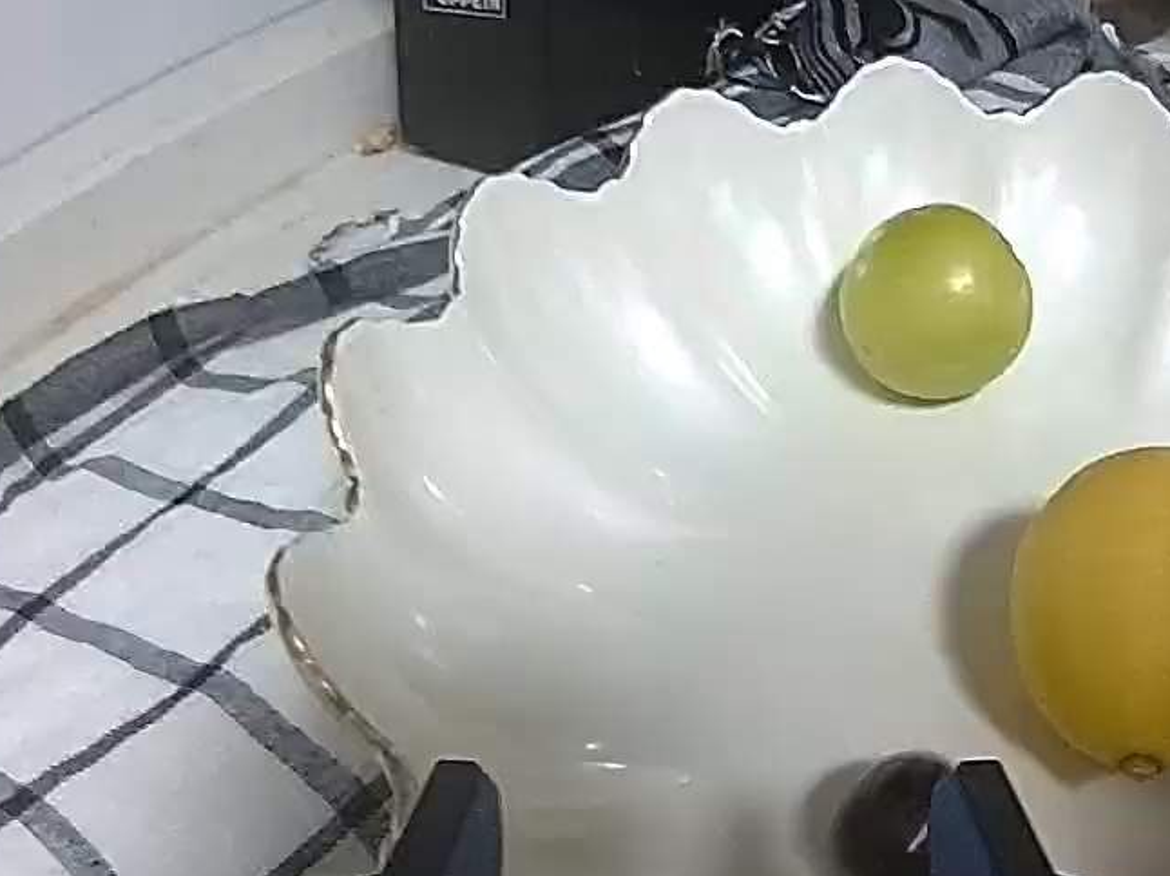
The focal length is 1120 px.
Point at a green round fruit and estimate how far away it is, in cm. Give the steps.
Pixel: (933, 290)
Edges: (850, 352), (1017, 257)
Size in the image = √((1017 - 850)² + (352 - 257)²) = 192 px
True size ≈ 4.7 cm
Depth = focal length × true size / size in the image = 1120 × 4.7 / 192 = 27.4 cm
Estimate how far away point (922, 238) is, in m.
0.260
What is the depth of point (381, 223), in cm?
38.0
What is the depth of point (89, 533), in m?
0.273
